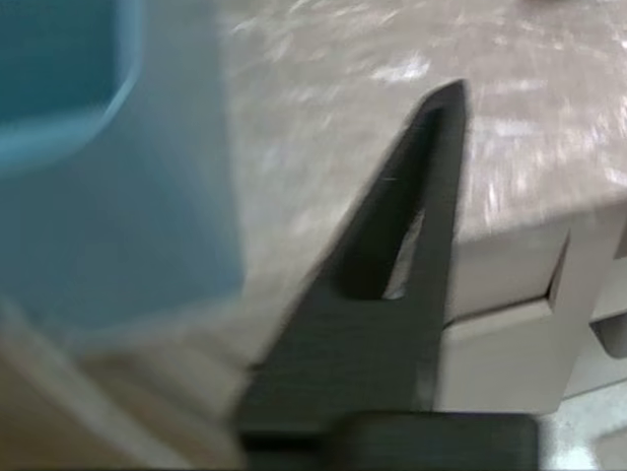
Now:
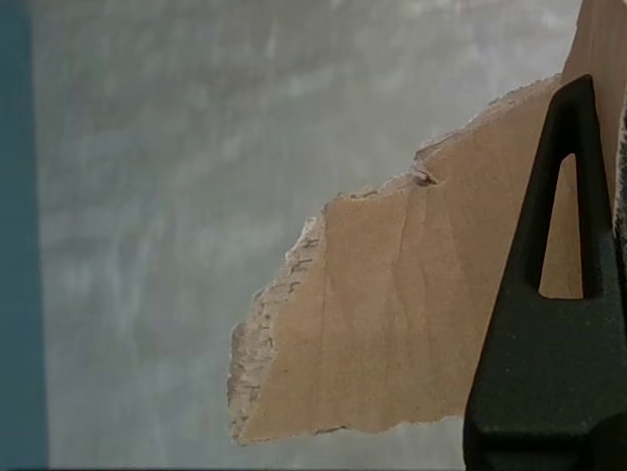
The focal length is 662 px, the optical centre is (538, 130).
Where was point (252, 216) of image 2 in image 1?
[372, 2]
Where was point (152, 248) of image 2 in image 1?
[298, 11]
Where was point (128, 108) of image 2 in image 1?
out of view
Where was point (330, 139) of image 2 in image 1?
out of view
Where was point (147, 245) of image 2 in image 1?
[295, 9]
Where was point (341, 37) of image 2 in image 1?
out of view
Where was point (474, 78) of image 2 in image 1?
out of view
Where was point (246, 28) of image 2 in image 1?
out of view
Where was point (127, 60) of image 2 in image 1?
out of view
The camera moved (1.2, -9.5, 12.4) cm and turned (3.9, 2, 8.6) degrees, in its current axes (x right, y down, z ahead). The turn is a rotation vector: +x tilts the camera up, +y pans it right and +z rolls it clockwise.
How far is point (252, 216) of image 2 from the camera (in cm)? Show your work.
In image 1: (372, 2)
Lens distortion: small
With the camera's turn undone = (372, 2) rotated by (-3.9, -2, -8.6) degrees = (335, 75)
Disparity in y = 75 - 216 = -141 px
Pixels from centre = 75 - 130 = -55 px
Depth = (focal length * move down - pixels from centre * move ahead) / disparity = (662 * (-9.5) - (-55) * 12.4) / (-141) = (-6289 - (-682)) / (-141) = -5607 / (-141) = 39.8 cm
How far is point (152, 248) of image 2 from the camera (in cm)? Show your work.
In image 1: (298, 11)
Lens distortion: small
With the camera's turn undone = (298, 11) rotated by (-3.9, -2, -8.6) degrees = (262, 95)
Disparity in y = 95 - 248 = -153 px
Pixels from centre = 95 - 130 = -35 px
Depth = (focal length * move down - pixels from centre * move ahead) / disparity = (662 * (-9.5) - (-35) * 12.4) / (-153) = (-6289 - (-434)) / (-153) = -5855 / (-153) = 38.3 cm
